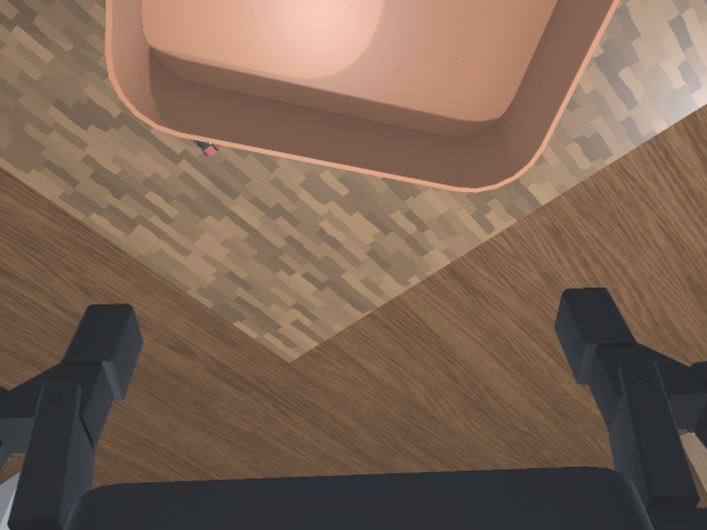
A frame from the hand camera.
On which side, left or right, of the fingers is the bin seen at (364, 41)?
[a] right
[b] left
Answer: [a]
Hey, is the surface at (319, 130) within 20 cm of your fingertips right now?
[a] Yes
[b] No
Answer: [b]
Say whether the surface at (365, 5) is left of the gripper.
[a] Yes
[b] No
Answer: [b]
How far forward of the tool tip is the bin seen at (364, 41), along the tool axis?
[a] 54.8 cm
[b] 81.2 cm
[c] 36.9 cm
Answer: [c]
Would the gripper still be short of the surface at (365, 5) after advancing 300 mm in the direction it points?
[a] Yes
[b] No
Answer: [a]
